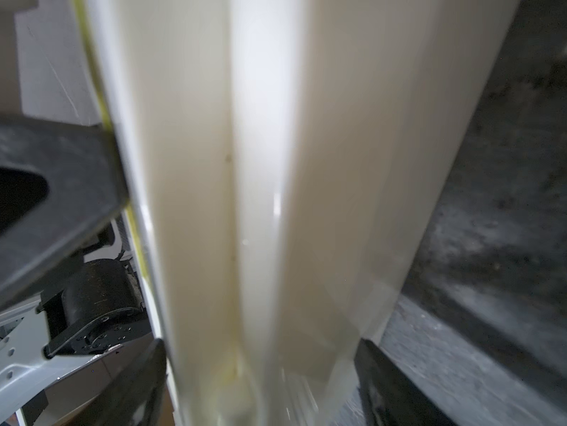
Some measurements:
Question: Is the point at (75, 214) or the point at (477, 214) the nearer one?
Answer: The point at (75, 214)

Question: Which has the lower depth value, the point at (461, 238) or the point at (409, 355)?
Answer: The point at (461, 238)

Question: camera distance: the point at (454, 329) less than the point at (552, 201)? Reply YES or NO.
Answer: NO

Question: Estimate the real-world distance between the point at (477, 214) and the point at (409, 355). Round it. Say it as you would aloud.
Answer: Seven centimetres

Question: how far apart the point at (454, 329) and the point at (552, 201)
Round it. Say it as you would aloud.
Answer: Five centimetres

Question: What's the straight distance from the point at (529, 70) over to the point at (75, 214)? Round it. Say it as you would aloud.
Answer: Twelve centimetres

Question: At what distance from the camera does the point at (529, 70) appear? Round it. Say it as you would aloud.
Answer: Seven centimetres

